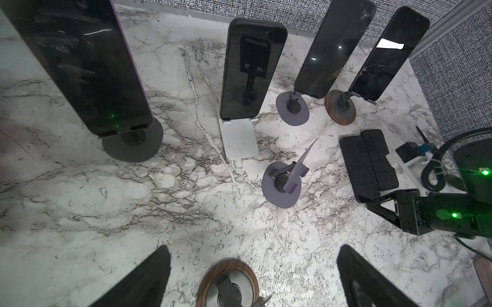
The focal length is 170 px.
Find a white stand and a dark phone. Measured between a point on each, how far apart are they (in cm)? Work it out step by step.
White stand: pixel (236, 129), depth ≈ 33.3 cm
Dark phone: pixel (407, 27), depth ≈ 31.2 cm
Offset across the image ≈ 35.5 cm
Depth offset = 33.3 − 31.2 = 2.1 cm
Distance = √(offset across the image² + depth offset²) = √(35.5² + 2.1²) = 35.6 cm
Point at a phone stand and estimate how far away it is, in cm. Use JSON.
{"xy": [132, 146], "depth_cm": 27.6}
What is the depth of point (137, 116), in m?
0.22
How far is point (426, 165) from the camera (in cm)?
30.3
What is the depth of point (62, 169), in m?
0.24
